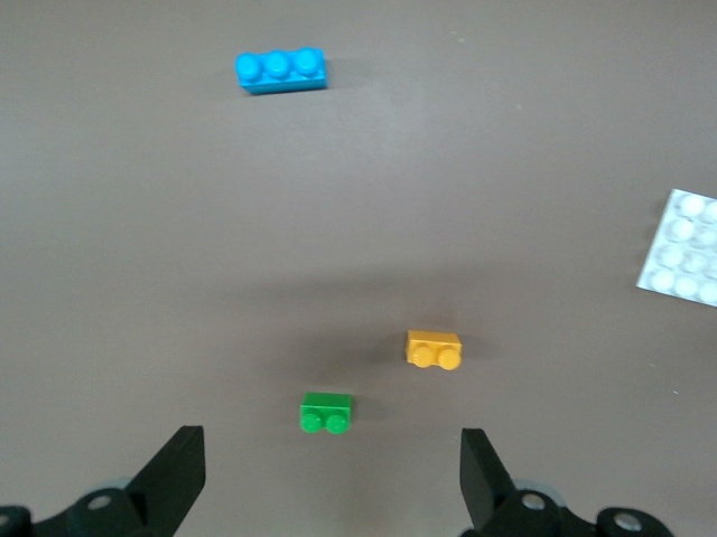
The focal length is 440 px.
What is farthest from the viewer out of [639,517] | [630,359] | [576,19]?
[630,359]

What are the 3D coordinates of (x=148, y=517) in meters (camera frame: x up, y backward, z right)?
(-0.051, -0.090, -0.045)

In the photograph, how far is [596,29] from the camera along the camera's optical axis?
0.487m

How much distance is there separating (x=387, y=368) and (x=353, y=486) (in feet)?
0.614

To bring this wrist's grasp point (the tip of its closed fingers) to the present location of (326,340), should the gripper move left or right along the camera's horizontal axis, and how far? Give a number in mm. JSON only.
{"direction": "left", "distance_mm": 36}

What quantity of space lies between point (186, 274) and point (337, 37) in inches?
13.34

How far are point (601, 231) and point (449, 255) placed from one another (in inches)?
7.48

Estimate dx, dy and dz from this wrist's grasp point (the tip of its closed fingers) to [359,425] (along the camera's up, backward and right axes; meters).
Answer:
(-0.147, -0.431, 0.006)

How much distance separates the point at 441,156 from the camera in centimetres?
51.8

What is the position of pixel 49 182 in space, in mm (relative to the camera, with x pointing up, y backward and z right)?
(111, -527, -382)

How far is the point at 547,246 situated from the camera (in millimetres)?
541

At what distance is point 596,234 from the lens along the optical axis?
537mm

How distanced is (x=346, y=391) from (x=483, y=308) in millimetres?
211

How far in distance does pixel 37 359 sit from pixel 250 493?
344 millimetres

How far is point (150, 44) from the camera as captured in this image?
493 millimetres

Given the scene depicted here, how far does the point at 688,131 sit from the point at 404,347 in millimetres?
428

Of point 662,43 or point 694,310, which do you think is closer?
point 662,43

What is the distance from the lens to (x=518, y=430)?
0.595m

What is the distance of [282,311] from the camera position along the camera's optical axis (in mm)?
560

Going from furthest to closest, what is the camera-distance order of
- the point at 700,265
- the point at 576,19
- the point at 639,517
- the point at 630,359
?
1. the point at 630,359
2. the point at 700,265
3. the point at 576,19
4. the point at 639,517

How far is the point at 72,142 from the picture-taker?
1.696 feet

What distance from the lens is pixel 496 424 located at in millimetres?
593

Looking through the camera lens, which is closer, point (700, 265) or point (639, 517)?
point (639, 517)

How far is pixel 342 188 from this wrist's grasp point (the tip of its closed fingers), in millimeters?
399

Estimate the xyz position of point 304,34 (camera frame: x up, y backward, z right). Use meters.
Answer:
(0.272, -0.490, -0.066)

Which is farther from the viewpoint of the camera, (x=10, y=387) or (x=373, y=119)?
(x=10, y=387)

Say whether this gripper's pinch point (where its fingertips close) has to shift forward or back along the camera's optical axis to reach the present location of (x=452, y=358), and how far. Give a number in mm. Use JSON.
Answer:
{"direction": "forward", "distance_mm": 356}
